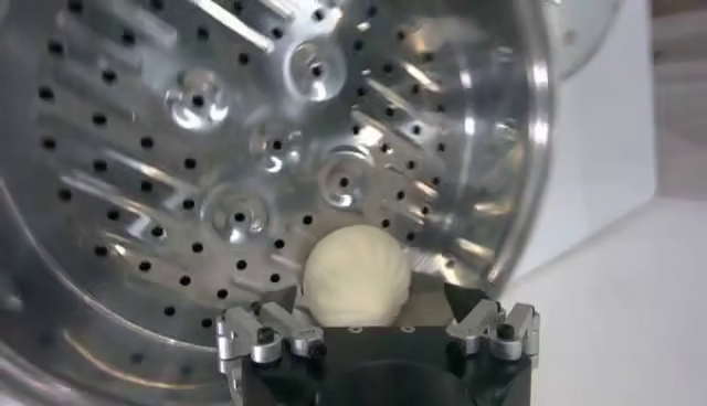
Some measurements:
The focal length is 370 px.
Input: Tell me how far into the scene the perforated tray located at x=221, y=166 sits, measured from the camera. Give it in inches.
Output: ~8.7 in
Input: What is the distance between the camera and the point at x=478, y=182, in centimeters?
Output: ~25.3 cm
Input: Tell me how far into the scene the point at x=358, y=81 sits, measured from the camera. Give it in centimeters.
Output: ~23.7 cm
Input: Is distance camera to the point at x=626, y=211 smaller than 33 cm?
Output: no
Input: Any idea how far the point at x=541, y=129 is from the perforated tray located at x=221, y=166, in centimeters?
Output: ~18.9 cm
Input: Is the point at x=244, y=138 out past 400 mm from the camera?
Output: no
